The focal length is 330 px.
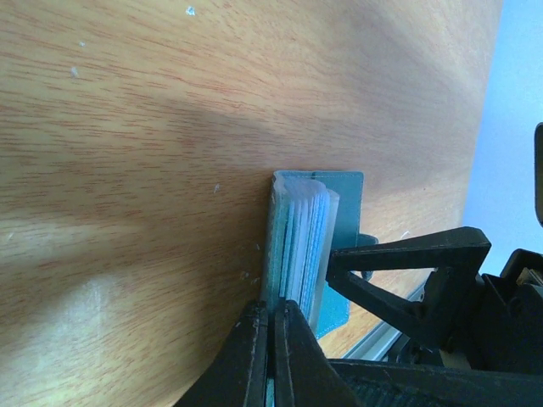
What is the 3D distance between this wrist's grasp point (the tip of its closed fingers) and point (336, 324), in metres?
0.12

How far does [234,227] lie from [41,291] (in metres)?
0.07

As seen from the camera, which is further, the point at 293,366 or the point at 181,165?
the point at 181,165

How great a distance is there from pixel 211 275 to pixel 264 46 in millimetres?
96

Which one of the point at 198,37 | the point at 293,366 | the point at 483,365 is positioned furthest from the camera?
the point at 483,365

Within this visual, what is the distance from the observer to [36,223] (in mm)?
83

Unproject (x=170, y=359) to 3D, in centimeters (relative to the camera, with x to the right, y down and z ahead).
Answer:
(-3.7, 6.1, 12.6)

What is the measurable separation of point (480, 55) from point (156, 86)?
0.56 meters

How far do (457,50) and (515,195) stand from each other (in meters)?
0.36

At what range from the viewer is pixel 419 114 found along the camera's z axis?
31.1 cm

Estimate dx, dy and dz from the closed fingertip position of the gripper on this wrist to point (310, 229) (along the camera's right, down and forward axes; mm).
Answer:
(14, -24, 22)

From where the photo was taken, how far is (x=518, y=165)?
1.956 ft

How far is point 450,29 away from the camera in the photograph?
0.34 metres

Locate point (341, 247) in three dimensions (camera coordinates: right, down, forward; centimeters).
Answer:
(4.2, 2.6, 19.1)

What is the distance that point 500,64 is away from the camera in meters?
0.60

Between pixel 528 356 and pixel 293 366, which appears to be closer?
pixel 293 366

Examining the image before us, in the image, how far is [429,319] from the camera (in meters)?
0.17

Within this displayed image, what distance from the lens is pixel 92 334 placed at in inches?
3.94

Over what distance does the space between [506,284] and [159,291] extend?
0.16 m

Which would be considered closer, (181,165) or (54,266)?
(54,266)

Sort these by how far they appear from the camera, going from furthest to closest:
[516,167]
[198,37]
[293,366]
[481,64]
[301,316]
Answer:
[516,167] → [481,64] → [198,37] → [301,316] → [293,366]

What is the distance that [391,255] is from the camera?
159mm

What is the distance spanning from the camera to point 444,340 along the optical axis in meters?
0.17

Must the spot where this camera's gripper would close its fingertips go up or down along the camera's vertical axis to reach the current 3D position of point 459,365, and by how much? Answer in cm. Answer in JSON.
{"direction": "down", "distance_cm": 4.3}

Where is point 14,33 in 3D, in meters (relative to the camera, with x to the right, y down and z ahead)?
(-0.057, -0.038, 0.074)

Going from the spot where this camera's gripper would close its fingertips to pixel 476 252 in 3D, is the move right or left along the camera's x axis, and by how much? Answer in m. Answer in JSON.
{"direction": "right", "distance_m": 0.095}
